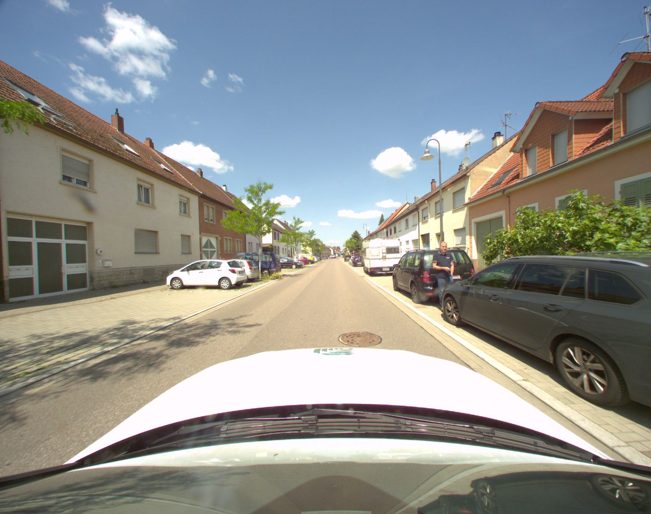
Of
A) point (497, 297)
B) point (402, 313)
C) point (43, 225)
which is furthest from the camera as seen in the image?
point (43, 225)

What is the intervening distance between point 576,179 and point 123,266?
851 inches

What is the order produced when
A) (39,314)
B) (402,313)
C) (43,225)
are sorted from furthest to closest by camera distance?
1. (43,225)
2. (39,314)
3. (402,313)

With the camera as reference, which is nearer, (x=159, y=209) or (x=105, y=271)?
(x=105, y=271)

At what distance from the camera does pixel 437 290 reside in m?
6.54

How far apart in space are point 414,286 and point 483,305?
372cm

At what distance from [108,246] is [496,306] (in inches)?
665

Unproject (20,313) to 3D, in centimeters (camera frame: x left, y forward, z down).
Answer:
(908, 714, 167)

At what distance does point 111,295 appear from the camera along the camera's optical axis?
10.8m

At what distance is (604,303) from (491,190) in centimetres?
1407

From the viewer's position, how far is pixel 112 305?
27.4 ft

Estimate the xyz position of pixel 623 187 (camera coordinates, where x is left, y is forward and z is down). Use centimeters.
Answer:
(-917, 761, -211)

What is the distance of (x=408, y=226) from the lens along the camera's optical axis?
32.1 meters

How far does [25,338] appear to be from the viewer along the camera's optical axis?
4.93m

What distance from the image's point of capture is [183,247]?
19.5 meters

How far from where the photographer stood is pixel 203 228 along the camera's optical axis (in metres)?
22.4

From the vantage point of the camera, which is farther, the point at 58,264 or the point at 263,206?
the point at 263,206

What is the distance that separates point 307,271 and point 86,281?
51.9 ft

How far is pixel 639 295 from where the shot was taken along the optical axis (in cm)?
216

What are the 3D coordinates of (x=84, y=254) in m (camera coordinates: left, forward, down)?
(12.25, 12.14, -0.07)

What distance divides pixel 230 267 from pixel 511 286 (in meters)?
11.5

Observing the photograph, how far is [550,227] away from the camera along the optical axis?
6576mm

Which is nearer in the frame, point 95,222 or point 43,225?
point 43,225
